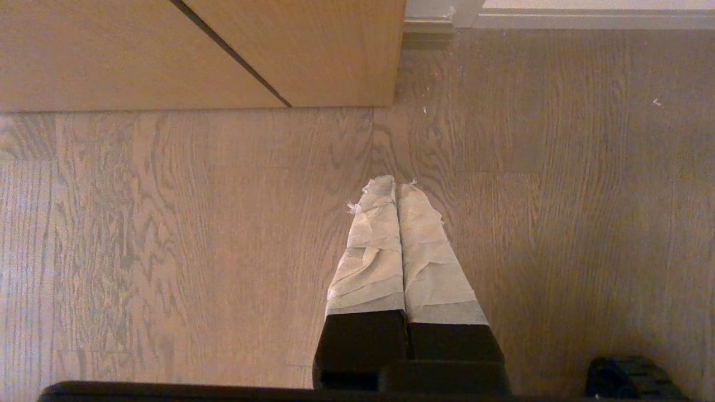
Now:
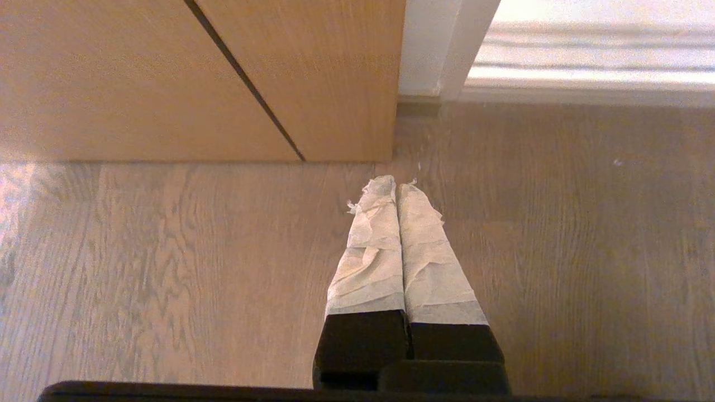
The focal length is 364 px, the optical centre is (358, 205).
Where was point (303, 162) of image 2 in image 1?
[288, 108]
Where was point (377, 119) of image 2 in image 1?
[376, 62]
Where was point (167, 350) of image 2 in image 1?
[158, 315]
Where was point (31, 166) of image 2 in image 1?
out of view
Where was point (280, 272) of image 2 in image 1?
[270, 234]
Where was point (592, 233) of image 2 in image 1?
[618, 186]
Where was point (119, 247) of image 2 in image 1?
[91, 210]
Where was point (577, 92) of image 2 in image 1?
[621, 14]
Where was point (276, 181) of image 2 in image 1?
[259, 131]
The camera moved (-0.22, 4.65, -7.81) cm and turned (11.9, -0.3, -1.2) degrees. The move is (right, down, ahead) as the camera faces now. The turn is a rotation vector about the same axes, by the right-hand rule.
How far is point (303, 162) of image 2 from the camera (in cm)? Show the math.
Match in image 1: (288, 108)
Lens distortion: small
Corrected for the turn = (288, 108) rotated by (-11.9, 0.3, 1.2) degrees = (293, 184)
Disparity in y = 184 - 162 = 22 px
Pixels from centre = 184 - 205 = -21 px
Depth = (focal length × move down - pixels from centre × move ahead) / disparity = (364 × 4.65 - (-21) × (-7.81)) / 22 = (1692.6 - 164.01) / 22 = 1528.59 / 22 = 69.5 cm
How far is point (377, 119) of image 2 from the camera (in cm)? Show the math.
Match in image 1: (376, 62)
Lens distortion: small
Corrected for the turn = (376, 62) rotated by (-11.9, 0.3, 1.2) degrees = (379, 144)
Disparity in y = 144 - 119 = 25 px
Pixels from centre = 144 - 205 = -61 px
Depth = (focal length × move down - pixels from centre × move ahead) / disparity = (364 × 4.65 - (-61) × (-7.81)) / 25 = (1692.6 - 476.41) / 25 = 1216.19 / 25 = 48.6 cm
